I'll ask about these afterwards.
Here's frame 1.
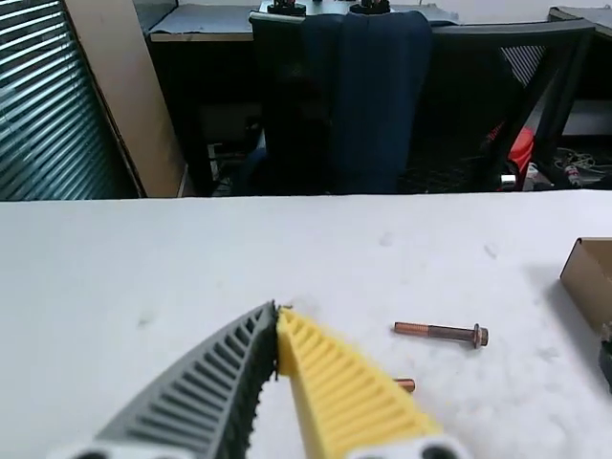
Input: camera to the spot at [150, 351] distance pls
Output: about 34.6 cm
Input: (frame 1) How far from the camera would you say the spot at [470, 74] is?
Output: about 60.7 cm
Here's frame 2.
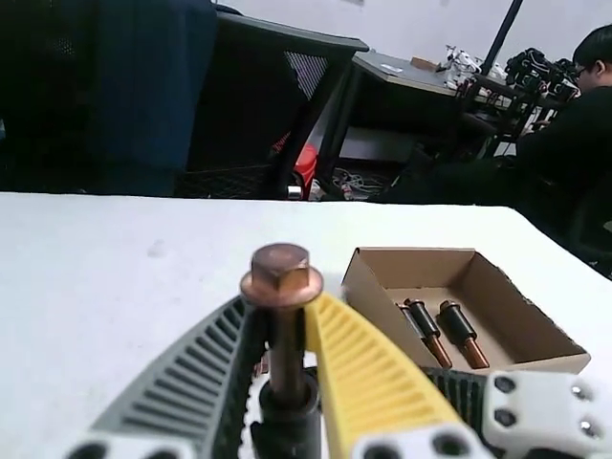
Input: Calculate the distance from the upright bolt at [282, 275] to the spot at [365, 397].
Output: about 3.4 cm
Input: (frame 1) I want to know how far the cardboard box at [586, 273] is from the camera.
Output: about 37.0 cm
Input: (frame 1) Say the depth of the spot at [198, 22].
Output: about 136.4 cm
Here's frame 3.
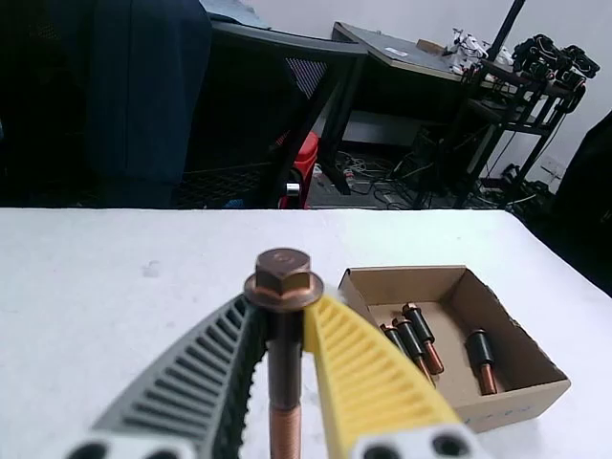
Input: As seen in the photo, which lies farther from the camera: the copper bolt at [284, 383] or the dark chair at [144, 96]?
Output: the dark chair
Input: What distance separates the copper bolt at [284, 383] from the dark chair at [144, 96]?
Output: about 38.0 cm
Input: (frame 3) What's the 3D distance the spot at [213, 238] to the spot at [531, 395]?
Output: about 32.1 cm
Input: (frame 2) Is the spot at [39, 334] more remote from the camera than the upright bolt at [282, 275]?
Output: yes
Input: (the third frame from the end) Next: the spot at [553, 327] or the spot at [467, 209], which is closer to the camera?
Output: the spot at [553, 327]
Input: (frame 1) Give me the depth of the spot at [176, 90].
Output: about 135.8 cm
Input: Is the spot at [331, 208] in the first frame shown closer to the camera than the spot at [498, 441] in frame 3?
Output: no
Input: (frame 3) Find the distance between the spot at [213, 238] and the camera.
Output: about 45.7 cm
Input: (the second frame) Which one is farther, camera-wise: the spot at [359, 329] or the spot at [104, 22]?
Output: the spot at [104, 22]
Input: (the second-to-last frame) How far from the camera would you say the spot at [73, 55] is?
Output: about 42.6 cm
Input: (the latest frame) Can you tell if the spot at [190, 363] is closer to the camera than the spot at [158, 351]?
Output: yes
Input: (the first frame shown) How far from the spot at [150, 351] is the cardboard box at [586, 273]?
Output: about 37.0 cm
